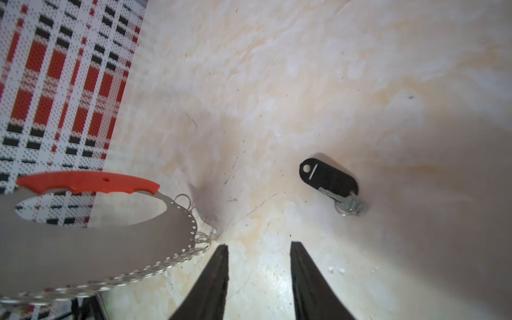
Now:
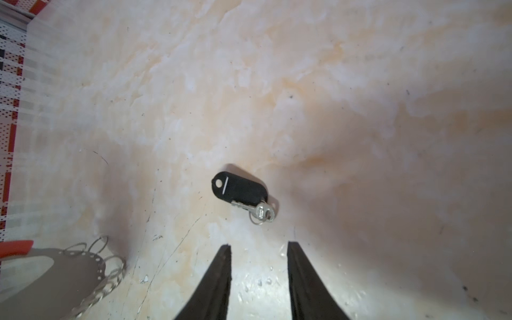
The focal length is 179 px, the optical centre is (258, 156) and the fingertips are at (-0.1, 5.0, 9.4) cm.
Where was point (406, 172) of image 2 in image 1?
out of view
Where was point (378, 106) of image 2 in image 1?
out of view
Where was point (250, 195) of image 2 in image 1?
[339, 186]
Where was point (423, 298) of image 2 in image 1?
out of view
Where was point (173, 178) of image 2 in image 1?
[257, 151]
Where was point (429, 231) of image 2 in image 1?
out of view
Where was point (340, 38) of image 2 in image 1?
[497, 42]
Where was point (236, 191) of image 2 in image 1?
[324, 179]
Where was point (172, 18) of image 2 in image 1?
[285, 4]
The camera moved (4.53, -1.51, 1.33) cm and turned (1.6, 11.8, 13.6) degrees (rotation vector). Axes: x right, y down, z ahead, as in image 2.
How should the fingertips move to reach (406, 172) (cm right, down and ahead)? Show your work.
Same point in image 1: out of view, so can't triangulate
Depth by eye ≈ 10.5 cm
Right of the camera = (x - centre x) * depth / focal length = (406 - 258) * 10.5 / 179 = 8.7 cm
Down from the camera = (y - centre y) * depth / focal length = (172 - 156) * 10.5 / 179 = 0.9 cm
Offset = (right, down, depth) - fingertips = (8.7, 0.9, 10.5) - (-0.1, 5.0, 9.4) = (8.8, -4.1, 1.1) cm
Would closing now pinch that exact spot? no
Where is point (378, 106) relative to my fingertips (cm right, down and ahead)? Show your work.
Same point in image 1: out of view, so can't triangulate
Depth by eye ≈ 11.3 cm
Right of the camera ≈ 7.5 cm
Down from the camera ≈ -2.9 cm
Offset = (right, down, depth) - fingertips = (7.5, -2.9, 11.3) - (-0.1, 5.0, 9.4) = (7.6, -7.9, 1.9) cm
Would closing now pinch that exact spot? no
